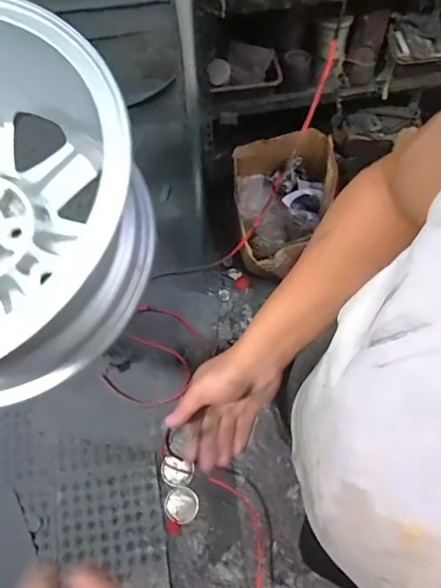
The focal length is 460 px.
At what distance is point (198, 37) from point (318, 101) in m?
0.439

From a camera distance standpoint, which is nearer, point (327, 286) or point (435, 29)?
point (327, 286)

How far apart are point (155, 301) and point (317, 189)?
64.3 cm

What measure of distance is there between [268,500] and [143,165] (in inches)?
53.15

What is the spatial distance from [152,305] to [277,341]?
3.498 ft

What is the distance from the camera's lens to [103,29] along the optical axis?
1468 millimetres

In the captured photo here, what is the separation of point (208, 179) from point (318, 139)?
1.264ft

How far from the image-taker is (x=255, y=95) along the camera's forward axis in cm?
128.6

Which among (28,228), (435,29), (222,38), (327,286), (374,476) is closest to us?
(374,476)

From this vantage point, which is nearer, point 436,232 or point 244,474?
point 436,232

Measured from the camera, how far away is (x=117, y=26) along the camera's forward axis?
145.3cm

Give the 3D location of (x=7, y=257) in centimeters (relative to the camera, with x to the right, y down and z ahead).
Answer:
(-24.7, -4.2, 52.9)

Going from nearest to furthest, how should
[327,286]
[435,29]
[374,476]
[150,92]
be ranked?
[374,476], [327,286], [435,29], [150,92]

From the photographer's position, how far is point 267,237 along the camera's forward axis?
1.498 meters

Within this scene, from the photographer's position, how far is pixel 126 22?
143.8cm

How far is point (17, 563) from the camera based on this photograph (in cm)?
142.4

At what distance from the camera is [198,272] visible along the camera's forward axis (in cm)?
158.0

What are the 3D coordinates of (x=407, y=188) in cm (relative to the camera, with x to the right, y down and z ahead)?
(14.4, -8.1, 35.7)

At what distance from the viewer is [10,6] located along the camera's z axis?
0.462m

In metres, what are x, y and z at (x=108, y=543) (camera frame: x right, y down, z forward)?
(-0.325, 0.725, 1.329)

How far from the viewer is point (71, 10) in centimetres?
140.6

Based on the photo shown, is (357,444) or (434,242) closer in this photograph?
(434,242)

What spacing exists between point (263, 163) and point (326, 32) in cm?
46.5
